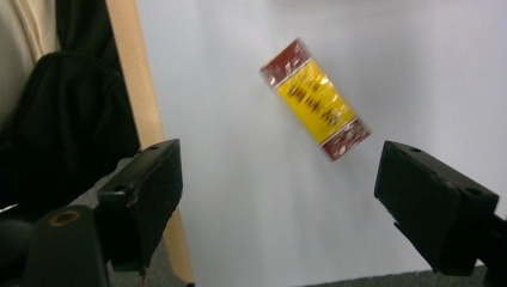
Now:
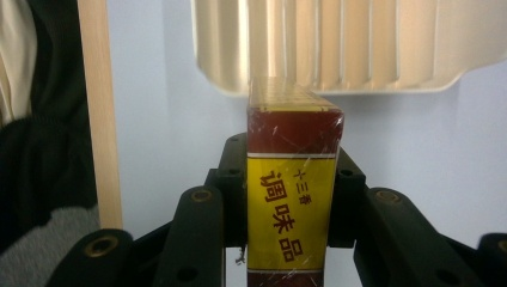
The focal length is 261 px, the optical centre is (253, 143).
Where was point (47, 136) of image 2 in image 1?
[79, 71]
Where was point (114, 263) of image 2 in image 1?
on the gripper
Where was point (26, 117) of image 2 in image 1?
[56, 53]
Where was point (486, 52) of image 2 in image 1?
out of view
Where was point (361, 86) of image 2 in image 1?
out of view
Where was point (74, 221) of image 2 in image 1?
hidden
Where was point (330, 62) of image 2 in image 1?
out of view
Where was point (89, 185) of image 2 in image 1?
[129, 127]
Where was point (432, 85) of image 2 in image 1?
out of view
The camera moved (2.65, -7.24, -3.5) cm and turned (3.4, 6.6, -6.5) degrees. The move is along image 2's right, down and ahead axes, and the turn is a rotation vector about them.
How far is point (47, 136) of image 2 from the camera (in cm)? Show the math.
Match in image 1: (79, 71)
Lens distortion: small
With the camera's turn undone = (79, 71) rotated by (-3.4, -6.6, 6.5) degrees = (45, 60)
Shift in y = 60 - 136 = -76 px
Pixels from centre = 60 - 143 = -83 px
Depth = (focal length · move down - pixels from centre · move ahead) / shift = (261 · (-7.24) - (-83) · (-3.5)) / (-76) = (-1889.64 - 290.5) / (-76) = -2180.14 / (-76) = 28.7 cm
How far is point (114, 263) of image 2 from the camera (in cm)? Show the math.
Match in image 1: it moves with the camera, so can't triangulate
Estimated depth ≈ 5.3 cm
